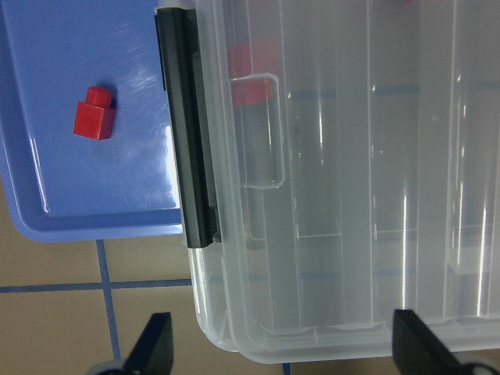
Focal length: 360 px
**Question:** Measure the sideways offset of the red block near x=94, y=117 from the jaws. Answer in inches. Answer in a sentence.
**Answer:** I need to move sideways to line up with the red block near x=94, y=117, and the move is 7.5 inches left.

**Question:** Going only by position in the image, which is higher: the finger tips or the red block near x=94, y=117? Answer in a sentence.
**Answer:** In the image, the red block near x=94, y=117 appears higher than the finger tips.

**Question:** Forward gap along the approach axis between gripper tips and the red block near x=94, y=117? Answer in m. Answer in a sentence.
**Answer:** The forward distance from the fingertips along the approach axis to the red block near x=94, y=117 is 0.260 metres.

